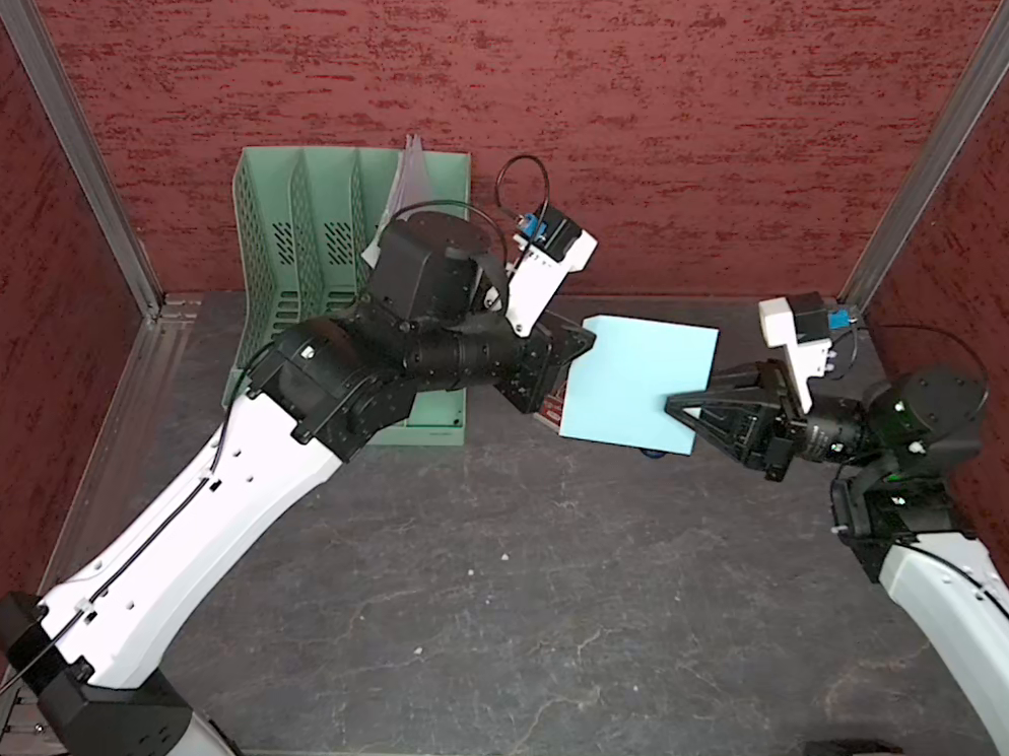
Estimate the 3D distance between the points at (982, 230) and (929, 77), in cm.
21.3
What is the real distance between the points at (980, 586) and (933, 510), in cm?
7.5
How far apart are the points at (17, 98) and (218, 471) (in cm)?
74.9
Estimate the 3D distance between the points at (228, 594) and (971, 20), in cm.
116.1
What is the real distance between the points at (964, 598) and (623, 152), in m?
0.729
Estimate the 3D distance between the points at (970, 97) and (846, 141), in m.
0.150
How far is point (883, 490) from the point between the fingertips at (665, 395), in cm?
18.3
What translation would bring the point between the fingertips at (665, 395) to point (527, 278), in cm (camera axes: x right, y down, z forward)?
-12.8, -8.9, -9.9
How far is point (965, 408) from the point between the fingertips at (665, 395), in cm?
21.8
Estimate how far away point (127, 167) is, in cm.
107.8
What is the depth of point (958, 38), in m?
0.924
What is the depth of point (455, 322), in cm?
49.2
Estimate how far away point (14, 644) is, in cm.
40.9
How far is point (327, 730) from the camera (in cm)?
81.1
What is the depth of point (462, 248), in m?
0.463
